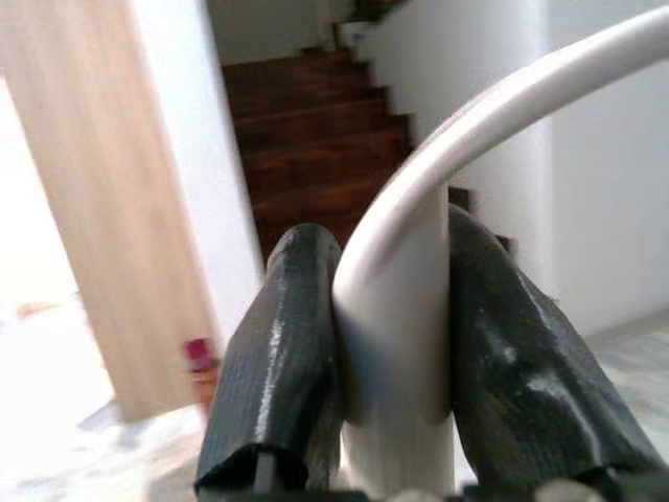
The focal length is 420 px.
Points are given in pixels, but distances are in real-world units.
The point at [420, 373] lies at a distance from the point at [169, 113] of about 99.0 centimeters.
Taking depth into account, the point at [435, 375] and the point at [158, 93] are 100.6 centimeters apart.
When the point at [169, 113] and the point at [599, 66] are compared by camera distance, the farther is the point at [169, 113].
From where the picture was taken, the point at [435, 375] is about 6.9 centimeters away.
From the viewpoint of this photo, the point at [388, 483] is 7.8 centimeters away.
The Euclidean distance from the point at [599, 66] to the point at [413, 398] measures 7.6 centimeters.
